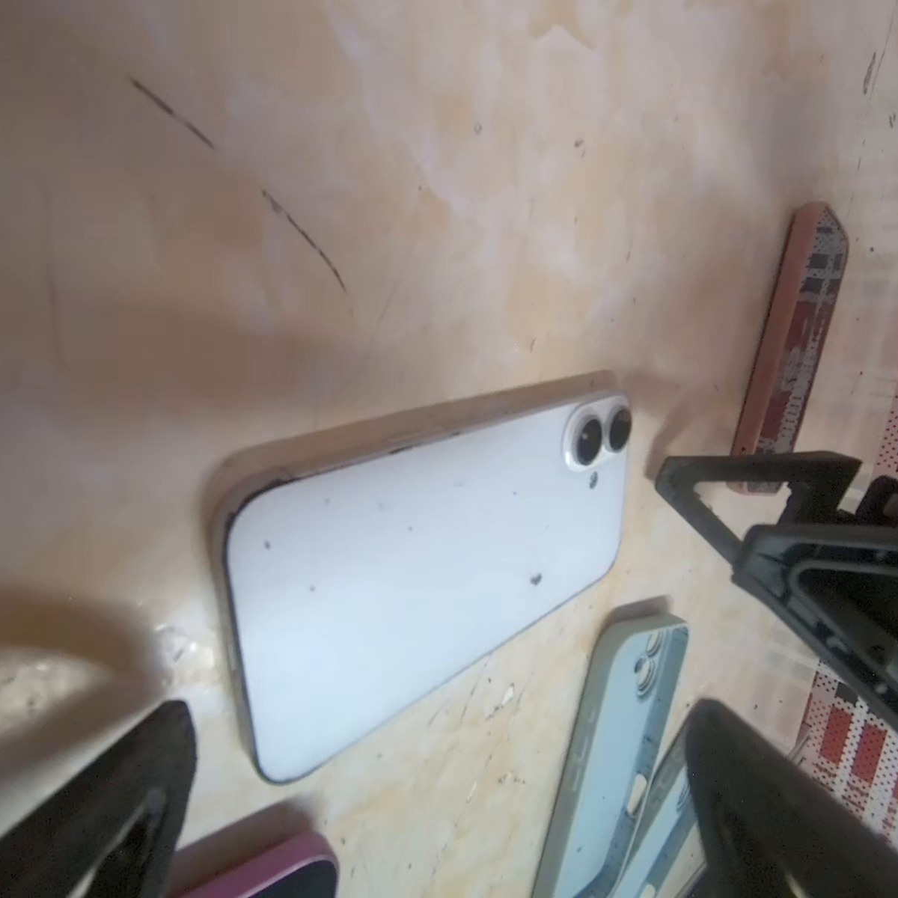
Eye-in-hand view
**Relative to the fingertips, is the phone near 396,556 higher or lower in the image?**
higher

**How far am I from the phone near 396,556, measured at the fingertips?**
4.3 centimeters

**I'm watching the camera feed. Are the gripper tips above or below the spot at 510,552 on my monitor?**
below

